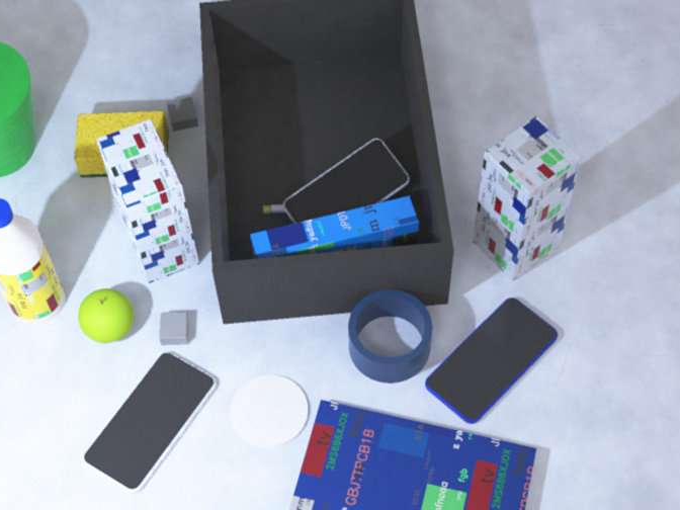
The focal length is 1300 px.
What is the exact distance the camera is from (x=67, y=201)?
157.7 centimetres

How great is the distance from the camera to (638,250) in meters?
1.53

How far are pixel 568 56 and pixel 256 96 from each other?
40.8 centimetres

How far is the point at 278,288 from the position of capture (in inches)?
56.21

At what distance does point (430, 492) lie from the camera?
1.36m

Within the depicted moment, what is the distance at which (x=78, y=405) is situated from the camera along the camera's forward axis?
1.44 m

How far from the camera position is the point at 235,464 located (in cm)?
139.9

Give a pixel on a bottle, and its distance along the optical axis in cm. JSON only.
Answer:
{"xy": [20, 264], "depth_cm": 137.8}

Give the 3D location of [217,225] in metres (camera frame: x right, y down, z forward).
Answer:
(-0.134, -0.033, 1.414)

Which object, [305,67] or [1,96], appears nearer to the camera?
[1,96]

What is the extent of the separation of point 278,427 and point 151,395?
0.481 feet

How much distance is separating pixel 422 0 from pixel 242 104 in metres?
0.29

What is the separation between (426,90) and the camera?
1.50m

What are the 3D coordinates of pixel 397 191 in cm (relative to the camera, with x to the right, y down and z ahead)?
(6.8, -7.5, 154.2)

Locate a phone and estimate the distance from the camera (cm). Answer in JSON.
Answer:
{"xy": [350, 184], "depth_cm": 154.2}

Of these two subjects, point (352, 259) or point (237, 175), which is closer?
point (352, 259)

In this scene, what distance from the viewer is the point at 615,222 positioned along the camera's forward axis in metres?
1.55

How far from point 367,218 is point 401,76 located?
0.29 meters

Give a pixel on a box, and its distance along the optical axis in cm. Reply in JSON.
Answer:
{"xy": [524, 196], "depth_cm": 136.2}

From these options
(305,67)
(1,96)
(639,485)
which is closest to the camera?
(639,485)
